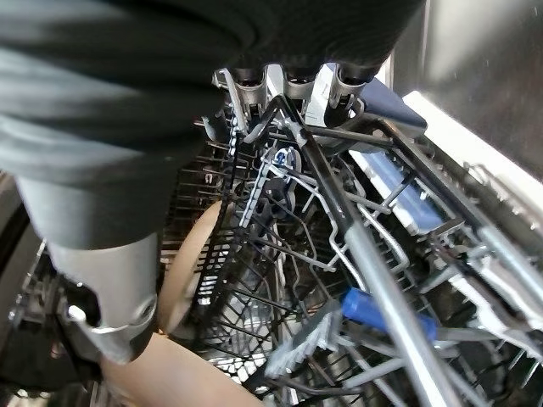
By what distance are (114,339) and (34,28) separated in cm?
8.1

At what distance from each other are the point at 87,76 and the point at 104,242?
37 millimetres

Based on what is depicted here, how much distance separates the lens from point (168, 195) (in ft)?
0.203

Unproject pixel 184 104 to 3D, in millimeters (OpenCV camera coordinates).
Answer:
(-14, -21, 51)

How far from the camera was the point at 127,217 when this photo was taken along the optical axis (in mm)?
61

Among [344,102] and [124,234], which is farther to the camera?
[344,102]

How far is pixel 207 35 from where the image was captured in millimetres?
45

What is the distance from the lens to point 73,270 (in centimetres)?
6.8

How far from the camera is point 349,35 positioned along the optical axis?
0.213 feet

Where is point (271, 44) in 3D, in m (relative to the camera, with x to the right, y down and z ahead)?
(0.003, -0.040, 0.062)

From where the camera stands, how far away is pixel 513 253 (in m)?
0.114

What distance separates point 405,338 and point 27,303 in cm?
22.8

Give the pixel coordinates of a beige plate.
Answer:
(191, 271)

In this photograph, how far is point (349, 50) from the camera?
0.070 meters

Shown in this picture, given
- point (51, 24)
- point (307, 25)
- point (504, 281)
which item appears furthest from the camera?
point (504, 281)

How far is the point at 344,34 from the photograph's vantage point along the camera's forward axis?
0.064m

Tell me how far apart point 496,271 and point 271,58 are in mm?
127
